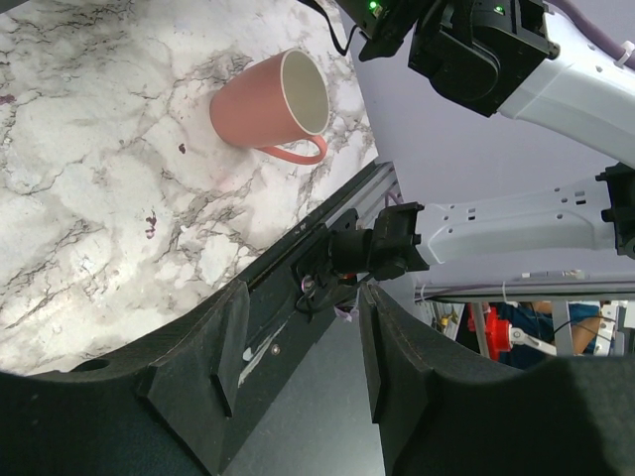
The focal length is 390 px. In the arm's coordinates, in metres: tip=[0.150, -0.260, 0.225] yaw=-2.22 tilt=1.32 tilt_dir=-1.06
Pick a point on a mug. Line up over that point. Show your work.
Mug: pixel (274, 104)
Where the gripper would land: (48, 307)
Offset right in the picture ≈ 0.118 m
Offset up in the picture ≈ 0.182 m
Picture right, in the arm's axes = (cos(yaw), sin(yaw)) = (cos(-2.22), sin(-2.22)) = (-0.605, -0.797)
Picture up, in the arm's axes = (-sin(yaw), cos(yaw)) = (0.797, -0.605)
Move = offset right × picture right + offset up × picture up = 0.118 × (-0.605, -0.797) + 0.182 × (0.797, -0.605) = (0.074, -0.204) m
Target = tip + move = (0.150, -0.260) + (0.074, -0.204) = (0.224, -0.464) m
Length of the move = √(0.074² + (-0.204)²) = 0.217 m
Lined up before the move (within 0.02 m)? 0.217 ≥ 0.02, so no
